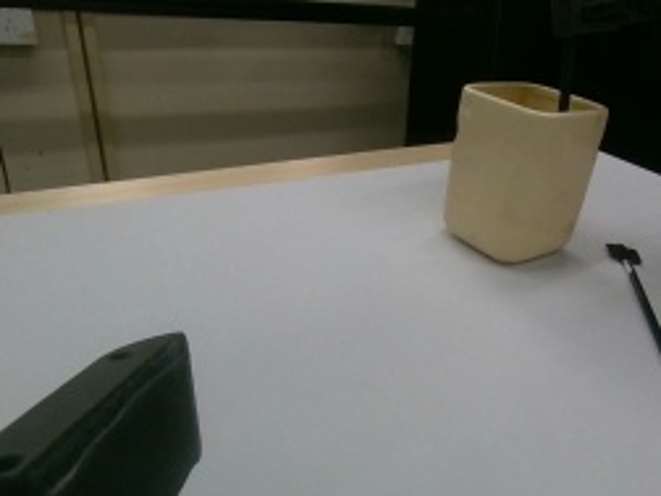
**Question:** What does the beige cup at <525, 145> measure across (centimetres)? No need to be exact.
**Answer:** 10

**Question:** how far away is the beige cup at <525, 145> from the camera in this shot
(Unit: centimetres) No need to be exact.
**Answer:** 37

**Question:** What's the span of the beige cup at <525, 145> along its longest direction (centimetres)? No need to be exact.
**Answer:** 14

